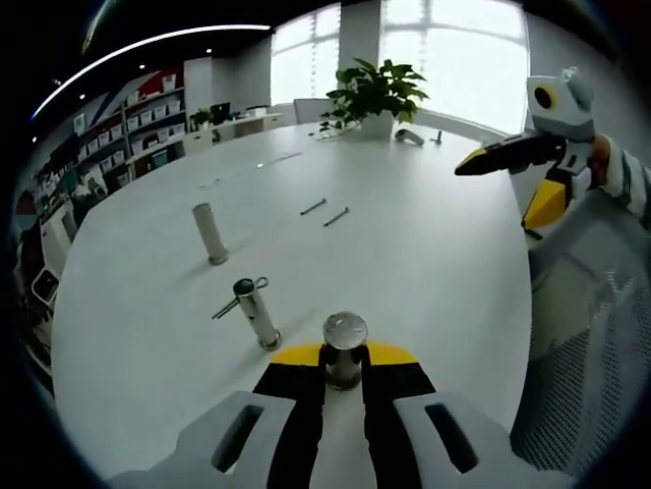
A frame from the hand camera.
The z-distance from the camera to the spot at column 308, row 68 is 255.1 cm.
Measured from the camera, the spot at column 370, row 142 is 71.9 cm away.
Looking at the spot at column 314, row 85 and the spot at column 333, row 195, what sits nearer the lens is the spot at column 333, row 195.
